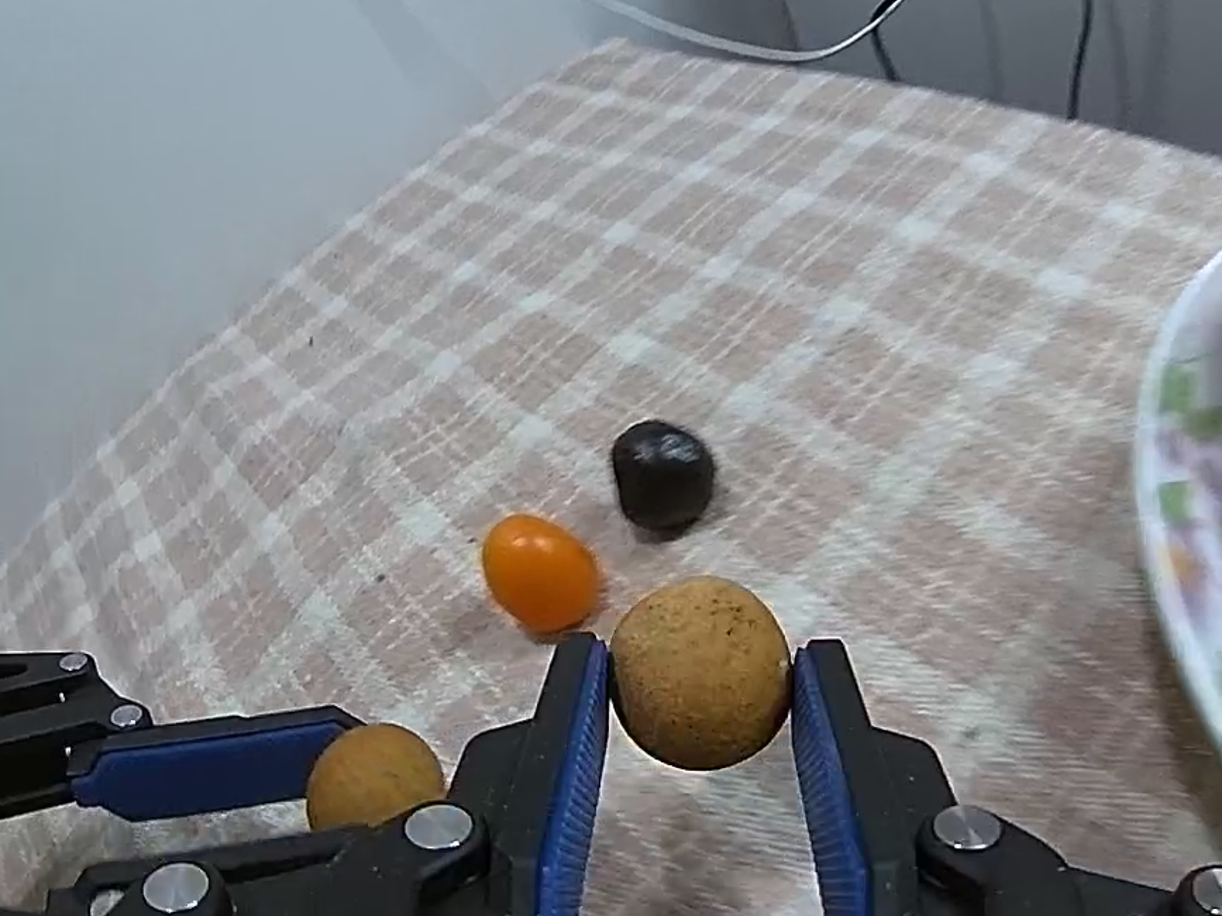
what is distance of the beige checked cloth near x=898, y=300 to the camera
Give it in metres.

0.229 m.

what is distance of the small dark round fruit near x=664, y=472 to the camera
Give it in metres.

0.193 m.

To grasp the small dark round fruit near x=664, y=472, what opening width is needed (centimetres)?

2.3 cm.

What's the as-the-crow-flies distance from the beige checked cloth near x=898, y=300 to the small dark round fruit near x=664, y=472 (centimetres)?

8.5 cm.

